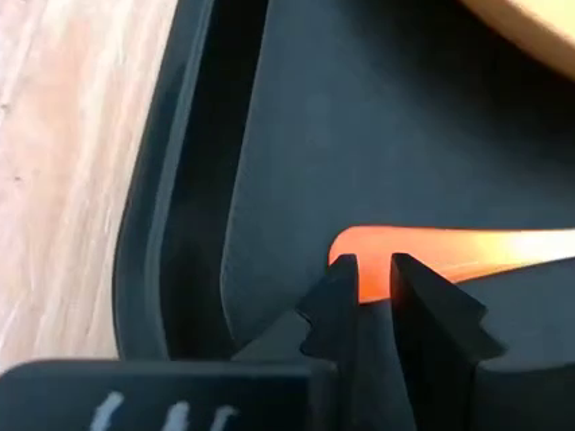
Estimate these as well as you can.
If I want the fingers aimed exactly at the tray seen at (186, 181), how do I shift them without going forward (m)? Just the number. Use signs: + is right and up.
(-0.046, 0.021)
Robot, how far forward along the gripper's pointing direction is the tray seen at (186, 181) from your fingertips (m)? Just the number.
0.007
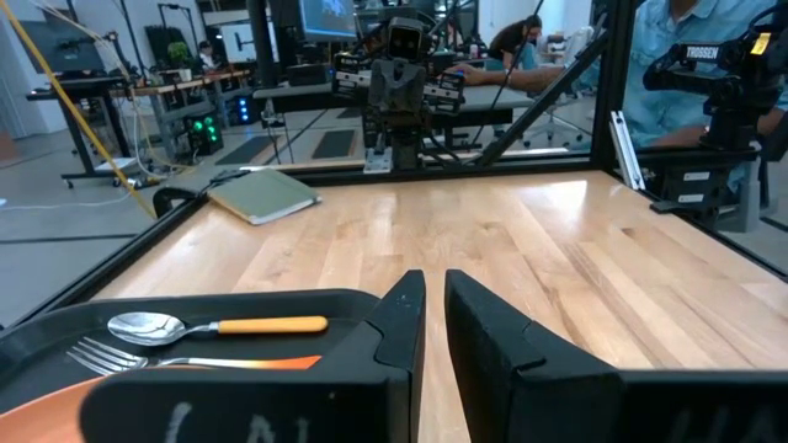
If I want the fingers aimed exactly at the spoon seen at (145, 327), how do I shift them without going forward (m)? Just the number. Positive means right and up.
(-0.239, -0.155)
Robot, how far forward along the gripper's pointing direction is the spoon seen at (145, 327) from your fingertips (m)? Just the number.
0.208
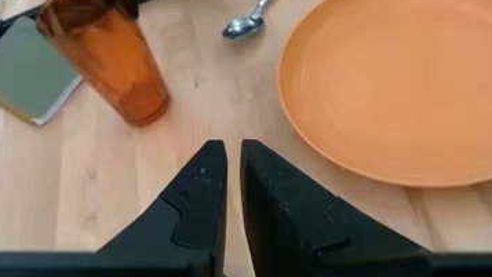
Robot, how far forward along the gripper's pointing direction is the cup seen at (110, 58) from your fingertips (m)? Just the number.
0.308
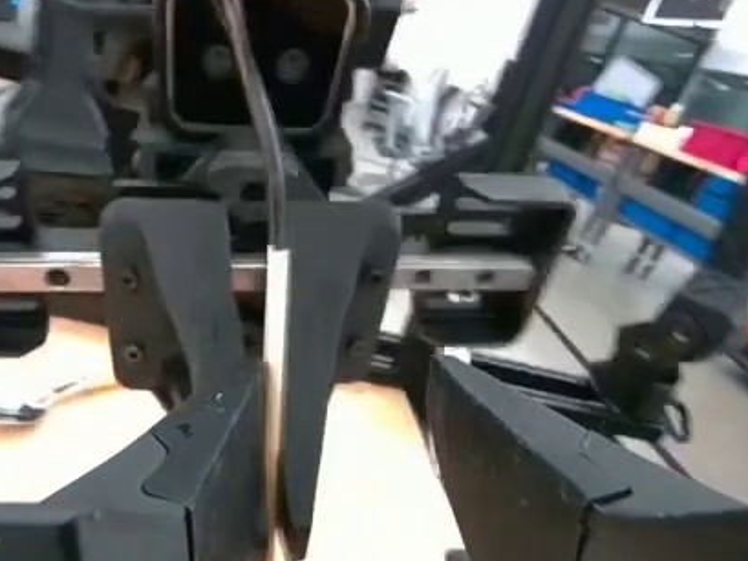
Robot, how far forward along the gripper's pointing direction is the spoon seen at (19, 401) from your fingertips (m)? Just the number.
0.245
